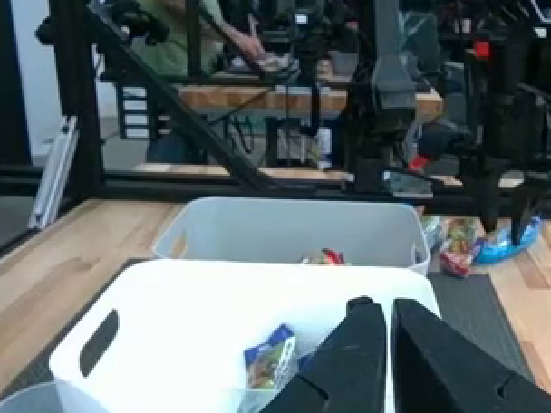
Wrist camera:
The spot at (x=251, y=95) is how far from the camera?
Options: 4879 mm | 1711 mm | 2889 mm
1711 mm
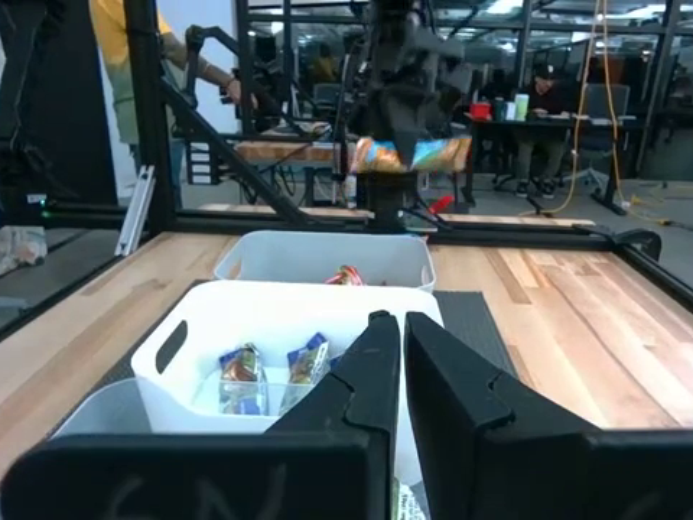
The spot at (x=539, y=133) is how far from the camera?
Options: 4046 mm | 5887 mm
4046 mm
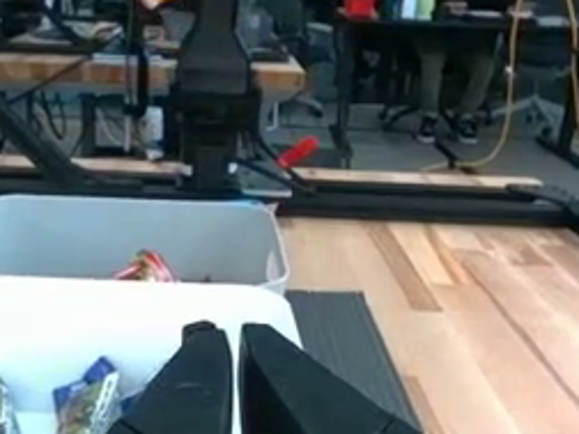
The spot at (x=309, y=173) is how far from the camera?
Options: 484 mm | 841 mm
841 mm
